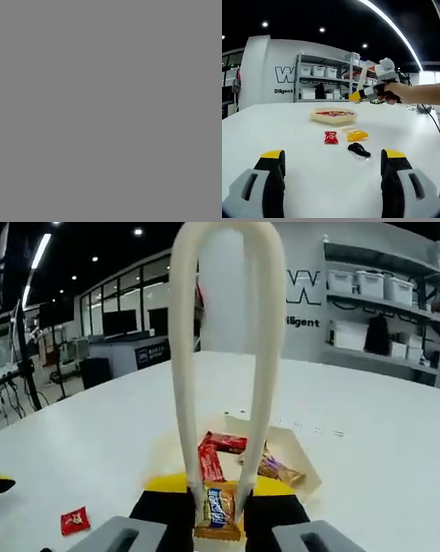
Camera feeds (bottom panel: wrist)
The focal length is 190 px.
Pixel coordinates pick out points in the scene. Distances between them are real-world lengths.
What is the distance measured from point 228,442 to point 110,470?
18.2 cm

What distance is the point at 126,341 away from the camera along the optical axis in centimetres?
201.0

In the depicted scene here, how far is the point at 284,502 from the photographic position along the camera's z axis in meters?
0.073

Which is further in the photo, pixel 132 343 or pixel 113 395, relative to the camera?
pixel 132 343

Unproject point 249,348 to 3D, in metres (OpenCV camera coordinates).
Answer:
(0.405, -0.514, 2.569)

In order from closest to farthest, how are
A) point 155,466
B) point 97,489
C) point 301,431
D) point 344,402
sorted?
point 97,489 < point 155,466 < point 301,431 < point 344,402

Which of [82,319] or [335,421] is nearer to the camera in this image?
[335,421]

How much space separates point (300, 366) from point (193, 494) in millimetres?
785

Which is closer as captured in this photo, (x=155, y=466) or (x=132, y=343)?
(x=155, y=466)

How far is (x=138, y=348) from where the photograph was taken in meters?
1.993

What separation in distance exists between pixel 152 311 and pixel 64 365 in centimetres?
232.6

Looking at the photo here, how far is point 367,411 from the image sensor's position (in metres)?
0.375

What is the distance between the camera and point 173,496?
7.4cm

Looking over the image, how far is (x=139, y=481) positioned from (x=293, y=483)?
19.7cm

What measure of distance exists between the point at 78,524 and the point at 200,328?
270.0 centimetres

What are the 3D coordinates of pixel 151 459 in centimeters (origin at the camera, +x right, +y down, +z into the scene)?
(-10.2, 11.0, 26.5)

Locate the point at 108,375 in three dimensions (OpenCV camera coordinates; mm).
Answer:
(-1447, -151, 2222)

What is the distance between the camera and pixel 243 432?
0.299 m

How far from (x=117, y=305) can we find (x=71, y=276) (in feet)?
5.460

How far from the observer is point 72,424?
344 mm

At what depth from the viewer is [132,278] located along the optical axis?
3.733 m

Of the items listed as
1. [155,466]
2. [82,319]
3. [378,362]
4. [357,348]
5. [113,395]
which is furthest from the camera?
[82,319]

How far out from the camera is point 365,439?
27.7 centimetres
